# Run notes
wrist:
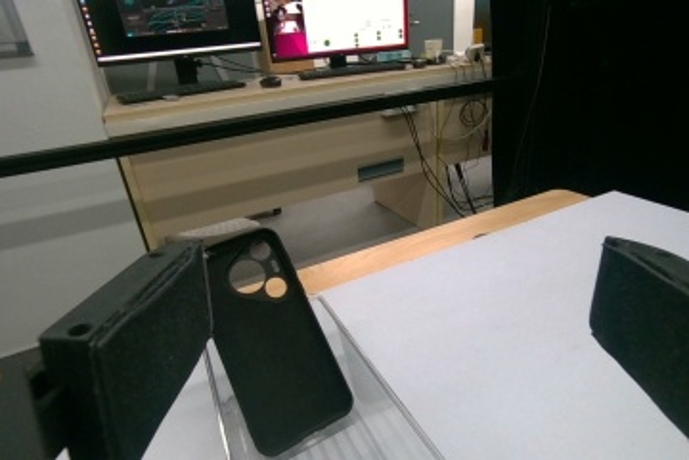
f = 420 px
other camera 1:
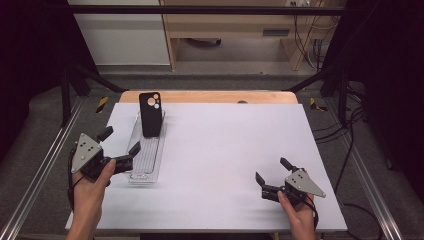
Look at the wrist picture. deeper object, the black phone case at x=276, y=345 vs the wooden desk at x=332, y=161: the wooden desk
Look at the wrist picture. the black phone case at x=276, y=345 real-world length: 164 mm
